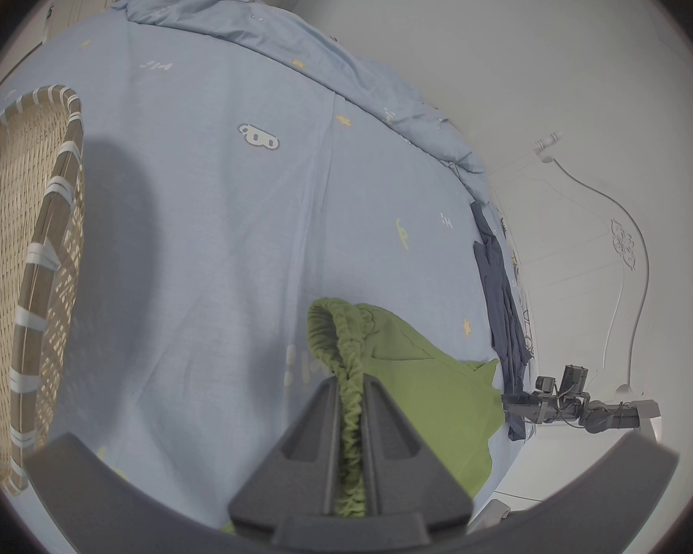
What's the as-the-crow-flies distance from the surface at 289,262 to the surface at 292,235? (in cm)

Approximately 2.9 centimetres

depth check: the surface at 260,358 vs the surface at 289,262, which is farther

The surface at 289,262

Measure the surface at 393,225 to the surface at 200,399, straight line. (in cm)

Approximately 29.7 centimetres

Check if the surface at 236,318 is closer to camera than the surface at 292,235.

Yes

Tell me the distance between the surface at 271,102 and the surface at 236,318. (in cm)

Approximately 29.5 centimetres

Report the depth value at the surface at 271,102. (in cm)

Approximately 22.5 centimetres

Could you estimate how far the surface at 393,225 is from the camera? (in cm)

Approximately 29.2 centimetres

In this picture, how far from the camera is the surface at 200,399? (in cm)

Approximately 10.8 centimetres

